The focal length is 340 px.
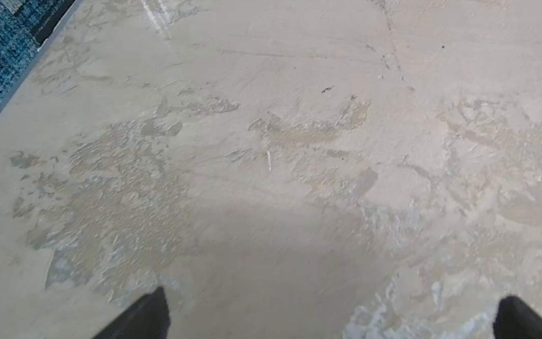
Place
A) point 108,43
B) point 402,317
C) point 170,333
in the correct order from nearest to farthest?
1. point 402,317
2. point 170,333
3. point 108,43

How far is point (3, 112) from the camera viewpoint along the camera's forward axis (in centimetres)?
26.3

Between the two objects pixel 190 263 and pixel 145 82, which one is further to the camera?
pixel 145 82

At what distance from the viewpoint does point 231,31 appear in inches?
10.17

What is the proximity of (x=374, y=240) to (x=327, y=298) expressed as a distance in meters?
0.03

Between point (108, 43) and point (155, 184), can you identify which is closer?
point (155, 184)

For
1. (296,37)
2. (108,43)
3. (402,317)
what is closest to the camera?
(402,317)

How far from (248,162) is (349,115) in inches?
2.56

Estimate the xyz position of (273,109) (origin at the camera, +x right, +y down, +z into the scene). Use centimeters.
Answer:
(0.3, -3.6, 21.5)

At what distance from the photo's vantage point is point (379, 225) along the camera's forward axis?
0.17 m

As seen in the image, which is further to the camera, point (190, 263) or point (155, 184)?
point (155, 184)

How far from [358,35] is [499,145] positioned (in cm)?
11.9

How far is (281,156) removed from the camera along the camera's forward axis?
0.20 m

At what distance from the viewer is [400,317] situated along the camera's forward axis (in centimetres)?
14.9

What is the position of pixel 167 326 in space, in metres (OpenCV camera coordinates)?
(-0.028, 0.040, 0.110)

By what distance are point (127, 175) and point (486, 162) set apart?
0.659 ft

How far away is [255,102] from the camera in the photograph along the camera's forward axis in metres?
0.22

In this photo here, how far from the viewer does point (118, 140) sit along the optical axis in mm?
228

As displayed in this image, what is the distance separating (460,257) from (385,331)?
0.05 m

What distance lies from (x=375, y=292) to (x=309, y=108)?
0.10 metres

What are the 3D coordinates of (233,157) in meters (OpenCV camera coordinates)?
(-0.020, -0.008, 0.205)

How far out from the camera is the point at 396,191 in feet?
0.57

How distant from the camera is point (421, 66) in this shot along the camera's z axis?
0.679ft
